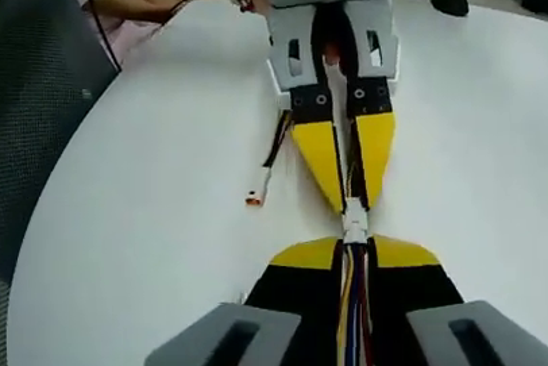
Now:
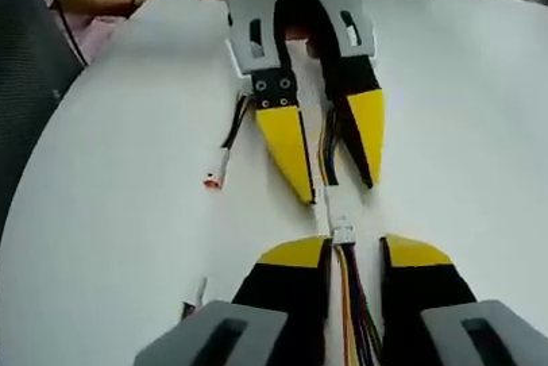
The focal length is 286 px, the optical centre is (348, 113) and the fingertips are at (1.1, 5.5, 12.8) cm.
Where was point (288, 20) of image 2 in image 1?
[324, 39]
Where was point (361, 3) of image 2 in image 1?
[391, 23]
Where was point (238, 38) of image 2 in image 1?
[277, 57]
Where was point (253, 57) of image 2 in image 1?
[291, 75]
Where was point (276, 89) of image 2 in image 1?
[312, 105]
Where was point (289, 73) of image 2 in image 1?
[325, 90]
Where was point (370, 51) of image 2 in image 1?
[390, 73]
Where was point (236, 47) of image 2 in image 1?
[276, 65]
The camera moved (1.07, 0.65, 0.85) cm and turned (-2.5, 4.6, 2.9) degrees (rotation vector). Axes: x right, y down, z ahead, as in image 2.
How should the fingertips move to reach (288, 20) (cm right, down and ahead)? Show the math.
Match in image 1: (324, 39)
Lens distortion: too large to triangulate
Estimated depth ≈ 17.6 cm
Right of the camera ≈ -3.9 cm
Down from the camera ≈ -6.0 cm
From the fingertips = (right, down, depth) - fingertips = (-3.9, -6.0, 17.6) - (1.1, 5.5, 12.8) = (-5.0, -11.5, 4.8) cm
Between the fingers? no
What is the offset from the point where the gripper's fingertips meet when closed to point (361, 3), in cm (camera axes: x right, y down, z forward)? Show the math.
Match in image 1: (391, 23)
Lens distortion: small
Without the rotation = (391, 23) rotated by (2.5, -4.6, -2.9) degrees = (363, 8)
Disparity in y = 8 - 3 = 5 px, too small to triangulate
Estimated depth ≈ 16.7 cm
Right of the camera ≈ 0.8 cm
Down from the camera ≈ -6.8 cm
From the fingertips = (right, down, depth) - fingertips = (0.8, -6.8, 16.7) - (1.1, 5.5, 12.8) = (-0.3, -12.3, 3.9) cm
Between the fingers? no
